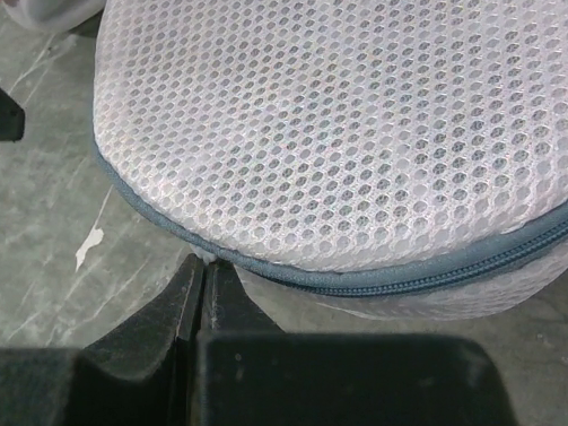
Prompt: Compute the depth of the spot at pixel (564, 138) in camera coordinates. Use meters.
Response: About 0.116m

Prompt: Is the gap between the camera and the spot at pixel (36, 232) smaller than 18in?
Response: Yes

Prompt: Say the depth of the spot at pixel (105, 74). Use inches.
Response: About 6.4in

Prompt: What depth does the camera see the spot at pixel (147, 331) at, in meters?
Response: About 0.084m

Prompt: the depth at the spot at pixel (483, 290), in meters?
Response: About 0.127m

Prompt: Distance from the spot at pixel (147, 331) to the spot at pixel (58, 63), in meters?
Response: About 0.372m

